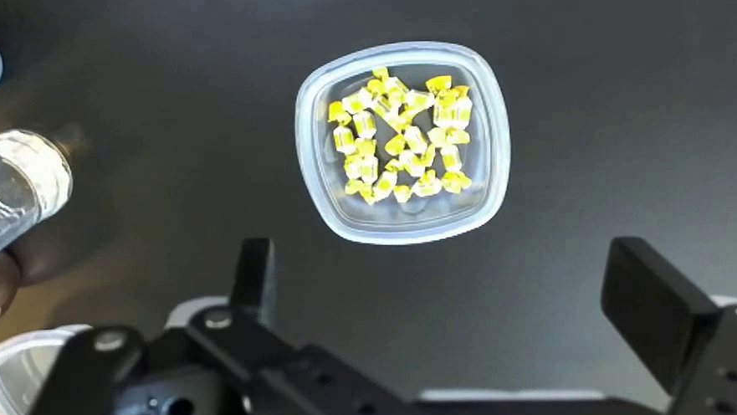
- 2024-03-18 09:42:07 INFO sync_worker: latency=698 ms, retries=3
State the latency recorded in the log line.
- 698 ms
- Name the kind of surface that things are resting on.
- A dark, smooth tabletop
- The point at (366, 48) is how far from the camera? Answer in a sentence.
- Seen from the camera, the point at (366, 48) lies at a depth of 0.54 m.
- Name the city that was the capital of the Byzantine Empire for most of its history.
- Constantinople
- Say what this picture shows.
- A clear plastic container of yellow-and-white wrapped candies sits on a dark surface, with black gripper parts in the foreground.
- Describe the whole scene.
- A translucent square container with rounded corners holds a pile of small yellow-and-white wrapped pieces that look like candies. At the left edge are a clear, shiny cylindrical object, part of a fingertip and part of another clear container. Black gripper jaws reach in from the bottom of the view, over a dark surface.
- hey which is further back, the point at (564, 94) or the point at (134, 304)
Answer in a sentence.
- Between the point at (564, 94) and the point at (134, 304), the greater distance from the camera belongs to the point at (134, 304).
